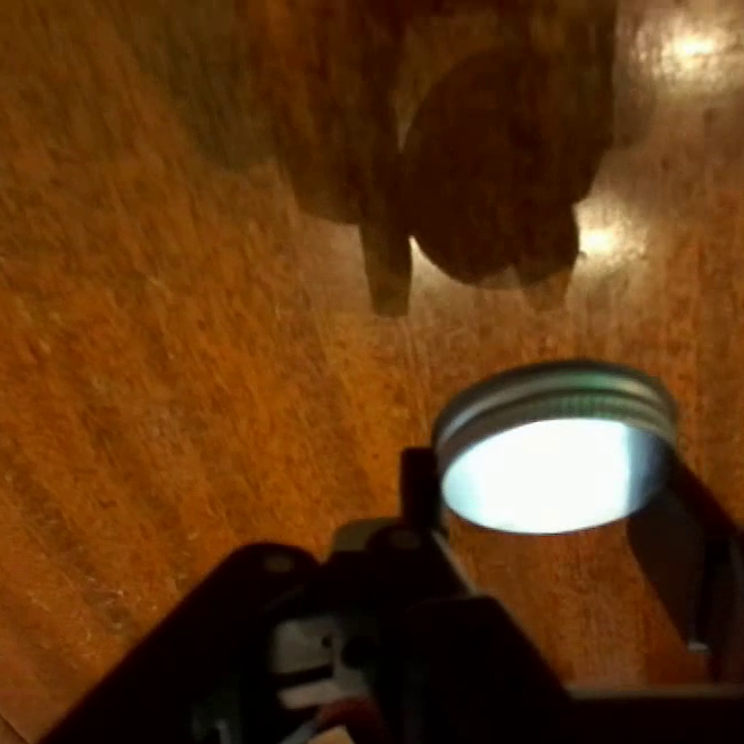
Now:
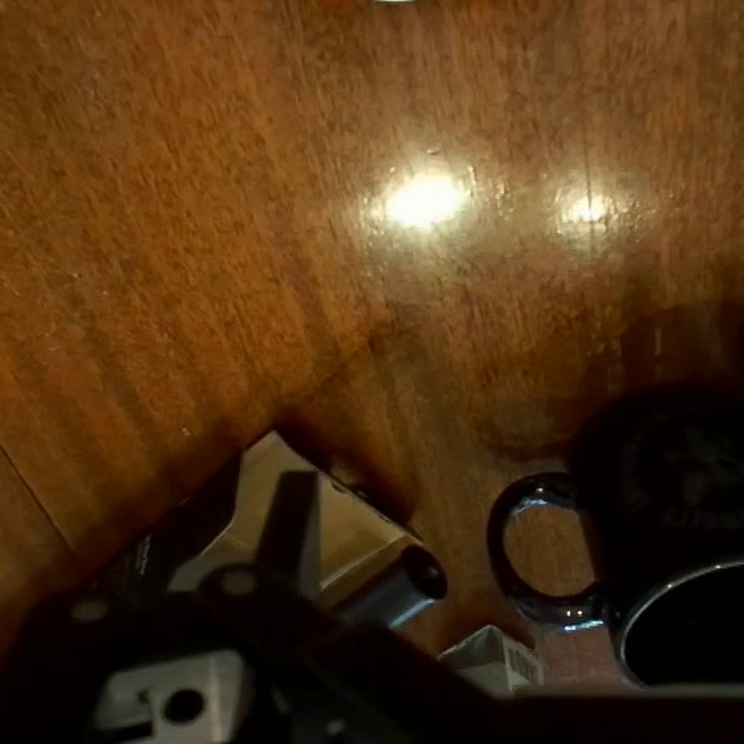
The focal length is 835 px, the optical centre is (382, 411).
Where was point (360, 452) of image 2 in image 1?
hidden
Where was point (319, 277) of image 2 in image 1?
hidden
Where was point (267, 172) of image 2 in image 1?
[366, 503]
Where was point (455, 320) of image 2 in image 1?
[568, 629]
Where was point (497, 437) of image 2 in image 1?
hidden
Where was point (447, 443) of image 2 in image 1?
hidden
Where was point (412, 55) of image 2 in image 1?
hidden
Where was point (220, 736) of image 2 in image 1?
on the gripper
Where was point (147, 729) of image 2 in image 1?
on the gripper
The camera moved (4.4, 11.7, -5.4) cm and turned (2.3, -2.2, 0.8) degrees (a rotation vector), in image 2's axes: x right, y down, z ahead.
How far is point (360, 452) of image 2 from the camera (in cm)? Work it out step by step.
In image 1: hidden, so can't triangulate
Depth by eye ≈ 36.2 cm
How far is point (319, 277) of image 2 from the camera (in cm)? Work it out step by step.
In image 1: hidden, so can't triangulate
Depth by eye ≈ 31.0 cm
